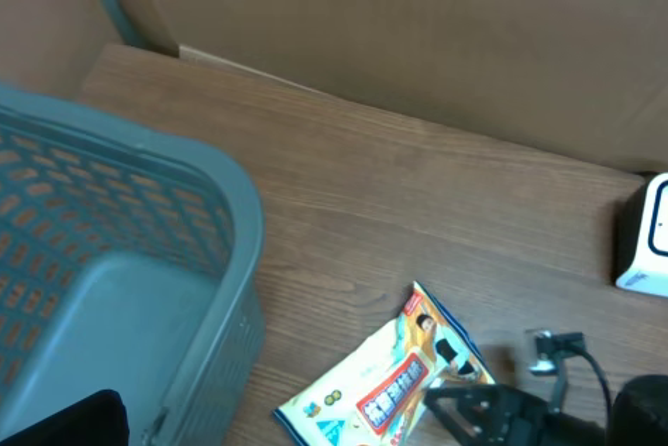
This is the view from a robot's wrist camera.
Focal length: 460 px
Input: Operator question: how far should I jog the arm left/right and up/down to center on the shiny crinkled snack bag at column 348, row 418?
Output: Left: 10 mm, then down: 289 mm.
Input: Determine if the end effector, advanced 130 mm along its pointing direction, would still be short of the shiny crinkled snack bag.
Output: Yep.
